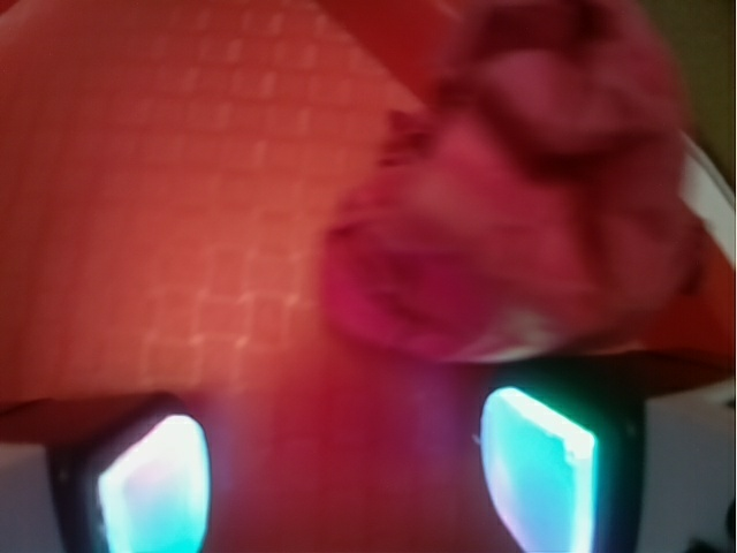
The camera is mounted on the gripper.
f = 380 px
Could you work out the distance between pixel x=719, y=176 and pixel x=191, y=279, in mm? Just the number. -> 134
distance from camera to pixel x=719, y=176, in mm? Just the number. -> 87
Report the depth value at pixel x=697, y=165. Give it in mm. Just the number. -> 88
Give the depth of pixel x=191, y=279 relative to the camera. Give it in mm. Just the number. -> 87
